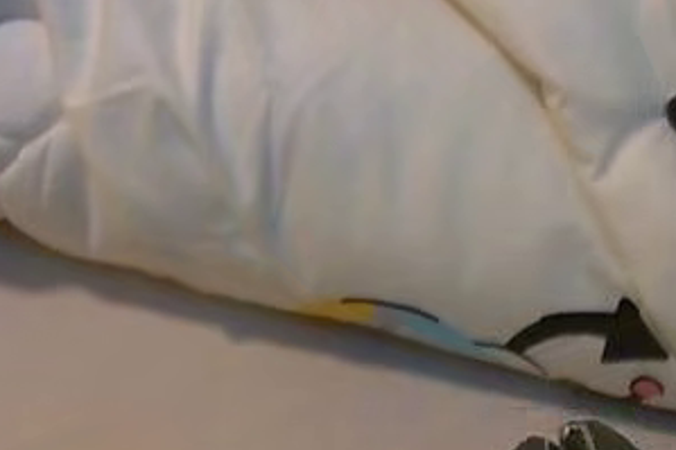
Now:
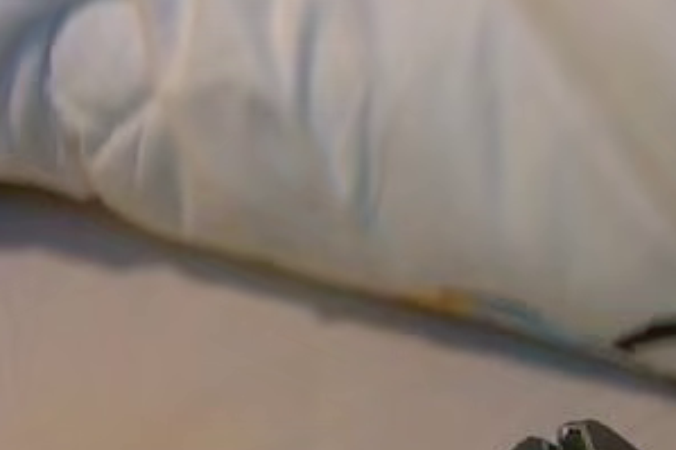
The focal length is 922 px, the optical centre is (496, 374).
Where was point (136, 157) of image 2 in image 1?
[43, 174]
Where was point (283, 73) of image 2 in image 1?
[187, 88]
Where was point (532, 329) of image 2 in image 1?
[432, 336]
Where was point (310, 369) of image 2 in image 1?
[218, 381]
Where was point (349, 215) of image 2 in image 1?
[253, 228]
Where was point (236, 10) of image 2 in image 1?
[141, 32]
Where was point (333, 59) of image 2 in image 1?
[235, 78]
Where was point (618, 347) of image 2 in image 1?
[509, 350]
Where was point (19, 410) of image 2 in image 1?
out of view
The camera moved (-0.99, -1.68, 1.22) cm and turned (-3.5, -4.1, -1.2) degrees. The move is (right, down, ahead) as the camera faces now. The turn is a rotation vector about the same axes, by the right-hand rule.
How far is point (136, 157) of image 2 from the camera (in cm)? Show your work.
In image 1: (43, 174)
Lens distortion: small
With the camera's turn undone = (43, 174) rotated by (3.5, 4.1, 1.2) degrees = (121, 113)
Shift in y = 113 - 157 = -44 px
Pixels from centre = 113 - 374 = -261 px
Depth = (focal length × move down - pixels from centre × move ahead) / shift = (922 × (-1.68) - (-261) × 1.22) / (-44) = (-1548.96 - (-318.42)) / (-44) = -1230.54 / (-44) = 28.0 cm
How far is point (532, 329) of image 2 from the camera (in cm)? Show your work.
In image 1: (432, 336)
Lens distortion: small
With the camera's turn undone = (432, 336) rotated by (3.5, 4.1, 1.2) degrees = (499, 279)
Shift in y = 279 - 329 = -50 px
Pixels from centre = 279 - 374 = -95 px
Depth = (focal length × move down - pixels from centre × move ahead) / shift = (922 × (-1.68) - (-95) × 1.22) / (-50) = (-1548.96 - (-115.9)) / (-50) = -1433.06 / (-50) = 28.7 cm
